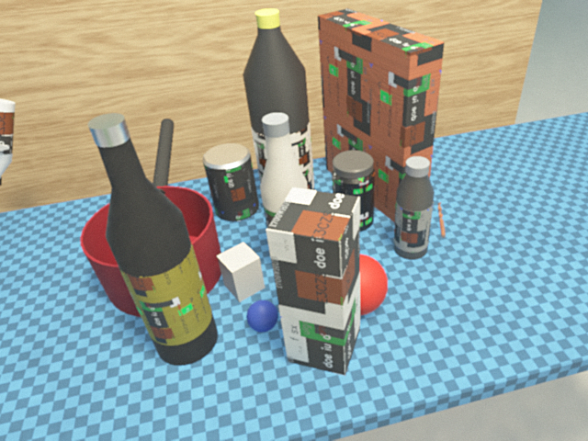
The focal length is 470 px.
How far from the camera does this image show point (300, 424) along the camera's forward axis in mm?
498

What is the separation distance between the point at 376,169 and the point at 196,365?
0.39m

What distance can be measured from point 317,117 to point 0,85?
688 millimetres

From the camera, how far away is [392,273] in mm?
656

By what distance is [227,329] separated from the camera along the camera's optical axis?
23.93 inches

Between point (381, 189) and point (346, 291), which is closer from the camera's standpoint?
point (346, 291)

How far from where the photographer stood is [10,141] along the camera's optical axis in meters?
0.86

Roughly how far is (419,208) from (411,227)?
0.03 metres

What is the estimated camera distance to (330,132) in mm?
814

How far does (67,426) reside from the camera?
0.53 m

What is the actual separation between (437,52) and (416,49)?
0.04m

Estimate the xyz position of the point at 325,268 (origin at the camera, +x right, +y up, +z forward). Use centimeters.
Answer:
(3.0, -4.5, 43.7)

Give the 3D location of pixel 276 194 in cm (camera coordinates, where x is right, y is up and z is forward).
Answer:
(-2.2, 3.2, 58.3)

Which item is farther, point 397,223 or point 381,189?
point 381,189

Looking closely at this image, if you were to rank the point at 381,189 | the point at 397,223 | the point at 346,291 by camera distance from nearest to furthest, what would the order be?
the point at 346,291 < the point at 397,223 < the point at 381,189

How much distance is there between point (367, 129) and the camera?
709 millimetres

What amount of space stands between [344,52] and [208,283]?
38.4 centimetres

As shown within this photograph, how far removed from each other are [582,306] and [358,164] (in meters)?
0.35

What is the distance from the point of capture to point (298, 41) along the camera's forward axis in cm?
107.2

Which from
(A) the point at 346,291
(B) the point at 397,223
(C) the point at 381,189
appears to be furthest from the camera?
(C) the point at 381,189

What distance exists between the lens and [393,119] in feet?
2.11

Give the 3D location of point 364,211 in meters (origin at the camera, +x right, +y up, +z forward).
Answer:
(0.106, 0.013, 0.702)
